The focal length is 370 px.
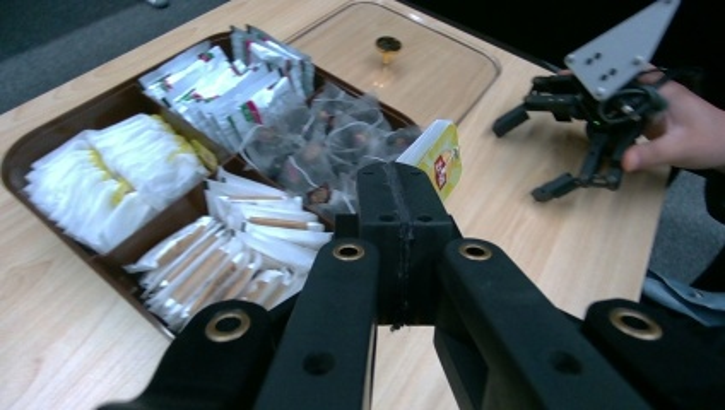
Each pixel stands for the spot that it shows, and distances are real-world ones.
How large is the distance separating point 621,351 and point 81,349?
32.7cm

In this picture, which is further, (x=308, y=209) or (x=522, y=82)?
(x=522, y=82)

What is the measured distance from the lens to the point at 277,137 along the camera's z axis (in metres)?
0.303

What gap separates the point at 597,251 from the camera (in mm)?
351

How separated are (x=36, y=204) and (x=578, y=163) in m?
0.506

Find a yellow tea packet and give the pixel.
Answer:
(438, 154)

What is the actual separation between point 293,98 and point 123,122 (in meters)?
0.151

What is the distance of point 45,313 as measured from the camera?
0.273 metres

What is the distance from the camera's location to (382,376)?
0.271 metres

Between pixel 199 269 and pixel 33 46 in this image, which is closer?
pixel 199 269

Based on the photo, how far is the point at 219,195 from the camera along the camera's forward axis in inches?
11.36

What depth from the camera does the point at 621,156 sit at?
1.080 ft

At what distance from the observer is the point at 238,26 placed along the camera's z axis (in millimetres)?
488

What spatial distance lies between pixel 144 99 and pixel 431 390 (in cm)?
35.0

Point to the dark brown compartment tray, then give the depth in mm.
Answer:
(52,146), 300 mm

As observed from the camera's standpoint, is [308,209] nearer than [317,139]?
Yes

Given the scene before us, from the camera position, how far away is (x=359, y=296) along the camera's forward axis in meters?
0.066

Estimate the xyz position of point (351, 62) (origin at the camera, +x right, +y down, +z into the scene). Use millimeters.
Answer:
(-14, -181, 468)

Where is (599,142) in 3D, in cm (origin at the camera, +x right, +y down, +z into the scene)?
(21.9, -5.8, 34.1)
